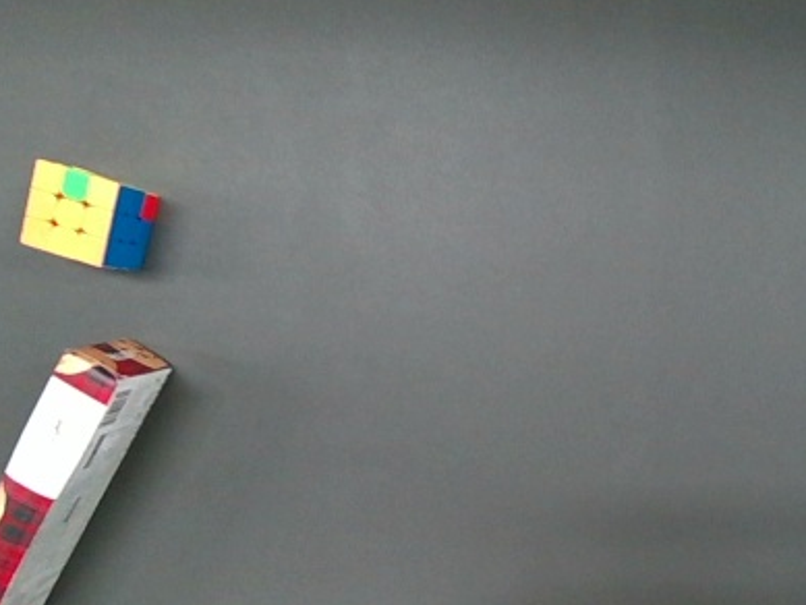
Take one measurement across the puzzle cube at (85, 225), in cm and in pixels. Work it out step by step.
Physical size ~ 5.8 cm
Edge pixels: (76, 260), (100, 175)
Size in the image = sqrt((100 - 76)**2 + (260 - 175)**2) = 88 px
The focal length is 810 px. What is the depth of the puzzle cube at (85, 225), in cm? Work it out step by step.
Distance = focal length * physical size / size in the image = 810 * 5.8 / 88 = 53.4 cm
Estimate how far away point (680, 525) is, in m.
0.59
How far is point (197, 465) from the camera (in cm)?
59.8
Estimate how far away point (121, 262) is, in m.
0.54
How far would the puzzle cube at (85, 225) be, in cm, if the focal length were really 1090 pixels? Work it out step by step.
Distance = focal length * physical size / size in the image = 1090 * 5.8 / 88 = 71.8 cm
